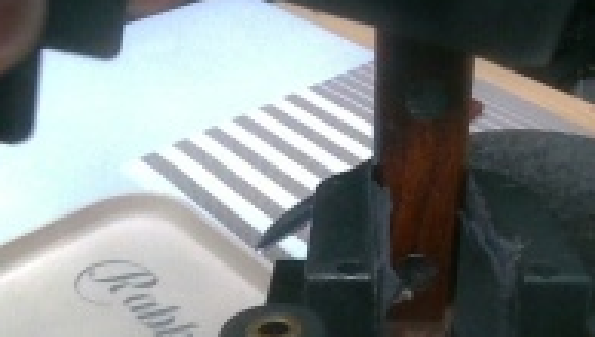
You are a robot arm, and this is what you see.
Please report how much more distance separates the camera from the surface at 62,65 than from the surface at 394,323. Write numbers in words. forty-one centimetres
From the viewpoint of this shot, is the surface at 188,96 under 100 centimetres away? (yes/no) yes
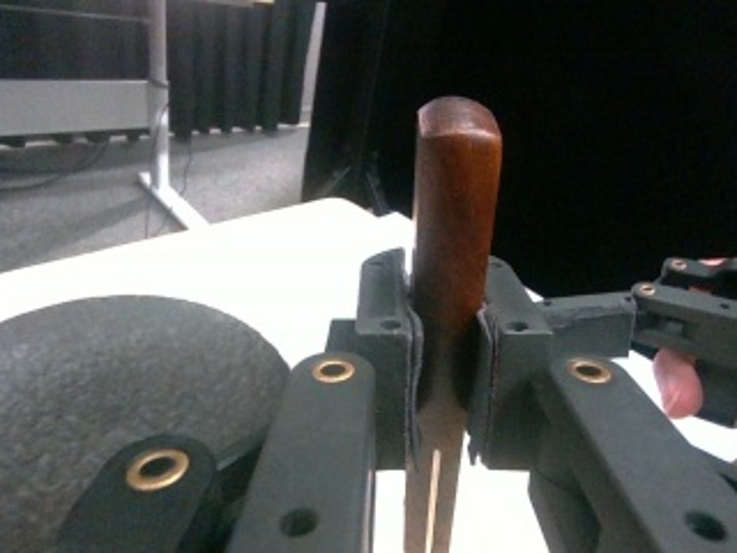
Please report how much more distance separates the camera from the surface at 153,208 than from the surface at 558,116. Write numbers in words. seventy-two centimetres
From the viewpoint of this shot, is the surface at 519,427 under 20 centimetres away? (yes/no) yes
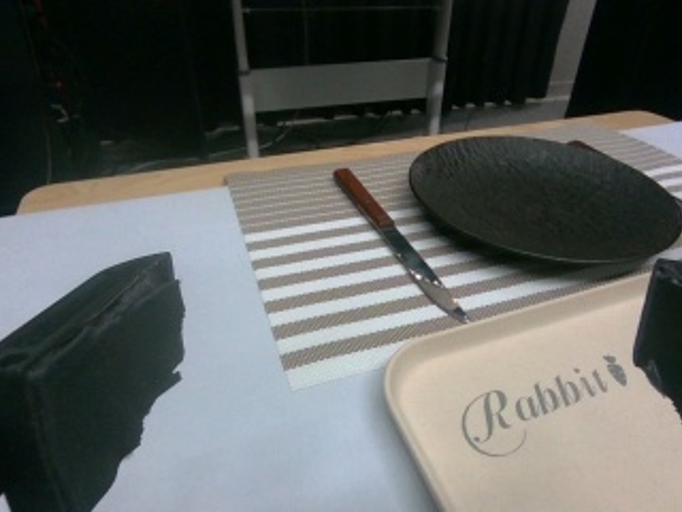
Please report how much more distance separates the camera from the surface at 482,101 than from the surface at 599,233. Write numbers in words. two hundred eleven centimetres
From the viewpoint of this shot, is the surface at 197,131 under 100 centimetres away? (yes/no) no
